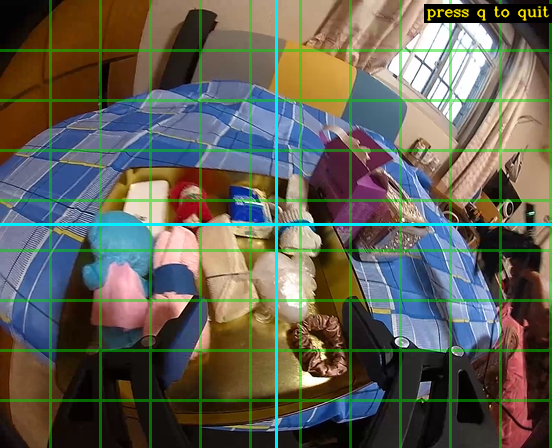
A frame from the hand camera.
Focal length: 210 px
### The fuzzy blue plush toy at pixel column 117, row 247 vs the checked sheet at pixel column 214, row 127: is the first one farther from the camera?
nope

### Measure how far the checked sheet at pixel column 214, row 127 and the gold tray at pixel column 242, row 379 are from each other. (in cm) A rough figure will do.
53 cm

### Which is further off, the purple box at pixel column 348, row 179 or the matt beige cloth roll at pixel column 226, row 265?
the purple box

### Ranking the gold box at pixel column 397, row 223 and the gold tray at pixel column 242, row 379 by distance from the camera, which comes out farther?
the gold box

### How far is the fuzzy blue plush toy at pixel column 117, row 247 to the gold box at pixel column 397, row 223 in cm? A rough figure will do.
32 cm

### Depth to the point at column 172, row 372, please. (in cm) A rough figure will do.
6 cm

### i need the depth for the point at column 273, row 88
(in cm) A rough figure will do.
80 cm

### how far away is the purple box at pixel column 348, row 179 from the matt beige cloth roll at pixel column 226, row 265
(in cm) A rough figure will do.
17 cm

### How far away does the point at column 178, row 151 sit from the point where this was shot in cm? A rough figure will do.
36 cm

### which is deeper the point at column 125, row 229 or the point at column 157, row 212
the point at column 157, row 212

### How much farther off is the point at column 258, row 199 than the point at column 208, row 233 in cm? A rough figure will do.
6 cm

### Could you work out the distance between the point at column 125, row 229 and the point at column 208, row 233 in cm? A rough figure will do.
9 cm

